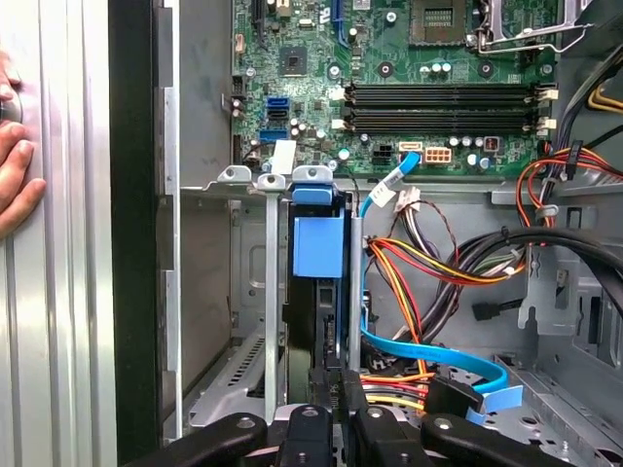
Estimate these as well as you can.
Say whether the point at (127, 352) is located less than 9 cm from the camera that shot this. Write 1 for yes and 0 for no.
0
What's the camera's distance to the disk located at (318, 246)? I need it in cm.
16.9
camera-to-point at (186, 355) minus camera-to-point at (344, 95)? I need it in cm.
-6.7
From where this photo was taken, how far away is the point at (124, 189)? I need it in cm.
15.8
